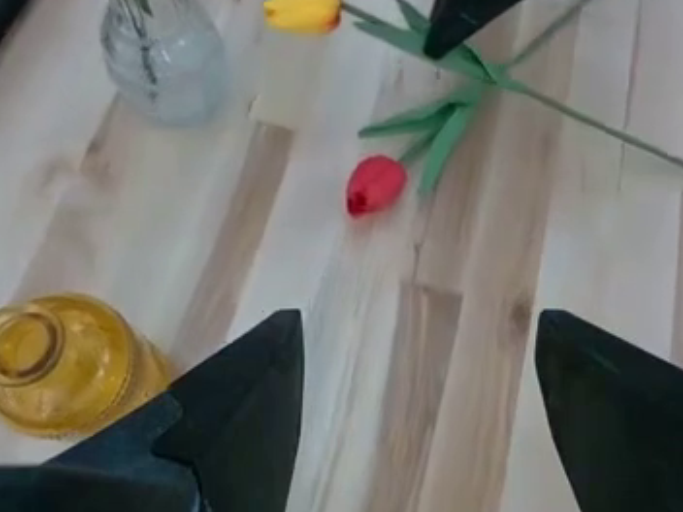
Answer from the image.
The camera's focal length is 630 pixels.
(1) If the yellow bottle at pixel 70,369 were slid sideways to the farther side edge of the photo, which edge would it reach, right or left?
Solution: right
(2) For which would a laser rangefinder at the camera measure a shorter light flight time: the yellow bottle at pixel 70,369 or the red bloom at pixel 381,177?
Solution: the yellow bottle
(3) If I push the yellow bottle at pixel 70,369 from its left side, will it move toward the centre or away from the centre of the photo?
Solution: toward the centre
